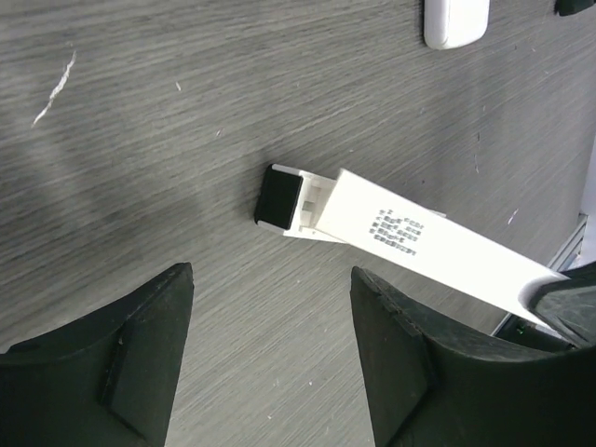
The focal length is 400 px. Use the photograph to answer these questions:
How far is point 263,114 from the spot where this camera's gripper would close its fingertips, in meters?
0.073

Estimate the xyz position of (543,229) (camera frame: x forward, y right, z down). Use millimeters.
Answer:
(542, 321, 8)

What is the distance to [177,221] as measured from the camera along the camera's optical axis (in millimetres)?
161

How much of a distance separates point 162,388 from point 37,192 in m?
0.074

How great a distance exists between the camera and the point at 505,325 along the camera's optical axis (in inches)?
20.53

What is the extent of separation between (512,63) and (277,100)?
0.261 meters

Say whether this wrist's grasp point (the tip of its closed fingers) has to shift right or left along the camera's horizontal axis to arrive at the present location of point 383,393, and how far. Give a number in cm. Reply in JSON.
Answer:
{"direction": "right", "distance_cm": 3.3}

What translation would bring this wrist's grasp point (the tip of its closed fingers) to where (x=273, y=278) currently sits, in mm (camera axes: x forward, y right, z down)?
(61, -2, 10)

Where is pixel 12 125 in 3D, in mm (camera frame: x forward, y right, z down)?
(115, -85, -29)

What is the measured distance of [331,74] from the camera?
20.1 centimetres

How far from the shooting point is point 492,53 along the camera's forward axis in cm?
31.5

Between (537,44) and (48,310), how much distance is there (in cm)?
42.9

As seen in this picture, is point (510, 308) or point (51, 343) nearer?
point (51, 343)

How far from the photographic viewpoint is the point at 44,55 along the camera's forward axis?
0.116 meters

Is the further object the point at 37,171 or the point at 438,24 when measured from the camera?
the point at 438,24

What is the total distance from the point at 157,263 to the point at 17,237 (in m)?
0.051

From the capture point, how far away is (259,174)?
0.608 feet

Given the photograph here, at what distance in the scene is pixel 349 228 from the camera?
17.5 cm

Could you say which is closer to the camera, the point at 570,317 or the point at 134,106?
the point at 134,106

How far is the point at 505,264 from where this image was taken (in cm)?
19.8

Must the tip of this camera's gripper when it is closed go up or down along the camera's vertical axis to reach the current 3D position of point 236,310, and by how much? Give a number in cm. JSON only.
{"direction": "down", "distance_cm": 2.4}

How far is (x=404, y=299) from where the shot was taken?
10.9cm

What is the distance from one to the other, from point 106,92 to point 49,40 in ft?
0.070

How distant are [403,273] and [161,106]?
220 mm

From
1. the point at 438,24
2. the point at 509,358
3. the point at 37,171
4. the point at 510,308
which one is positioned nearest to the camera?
the point at 509,358

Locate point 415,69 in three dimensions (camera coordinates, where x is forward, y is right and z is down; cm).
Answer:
(25.0, 7.2, -9.4)

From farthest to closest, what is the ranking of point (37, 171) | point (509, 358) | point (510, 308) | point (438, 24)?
point (438, 24), point (510, 308), point (37, 171), point (509, 358)
